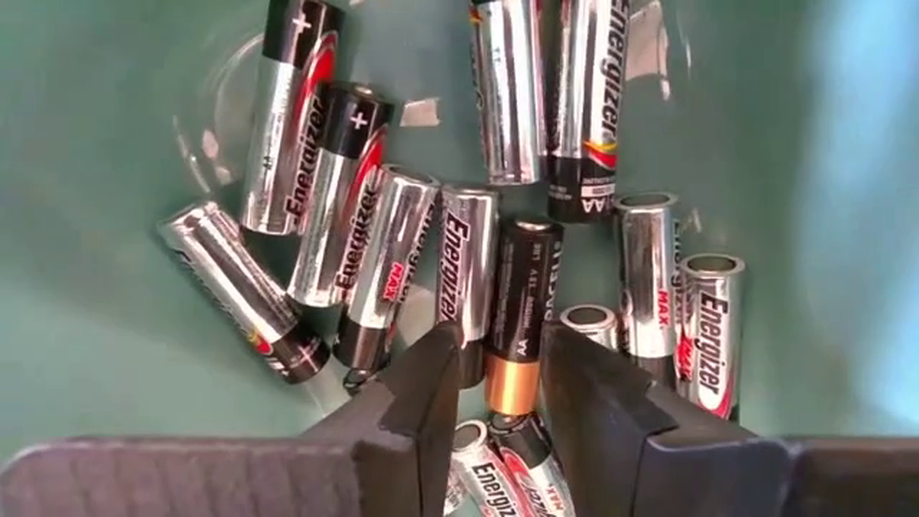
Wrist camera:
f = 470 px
What's the fingertip-to-target distance if the target is the silvery battery seen at [519, 91]? No need to be exact.
2 inches
What's the fingertip-to-target distance if the target is the silver-and-black battery seen at [346, 184]? No need to be exact.
2 inches
What's the fingertip-to-target distance if the target is the copper-tipped battery seen at [532, 234]? No need to be exact.
1 inch
